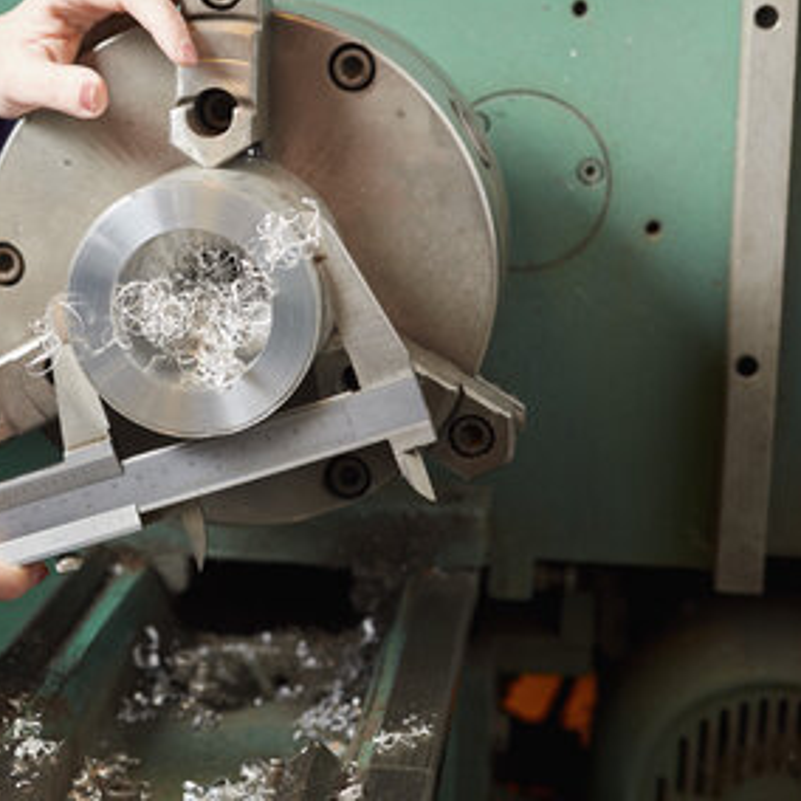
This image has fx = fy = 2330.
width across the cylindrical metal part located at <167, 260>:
0.115 m
